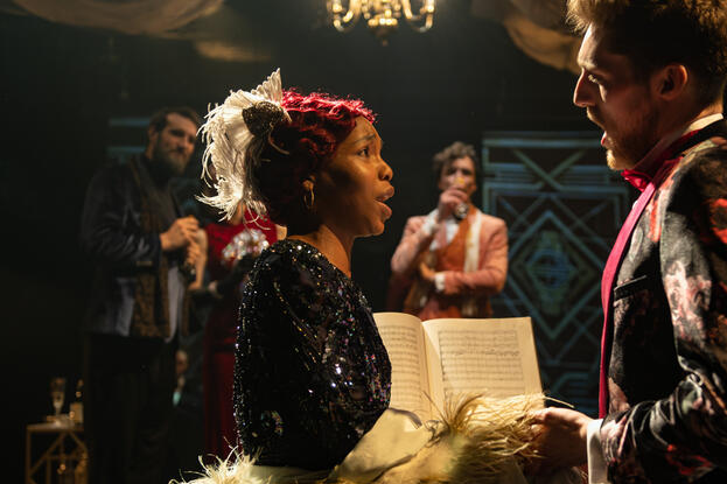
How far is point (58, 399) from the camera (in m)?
5.148
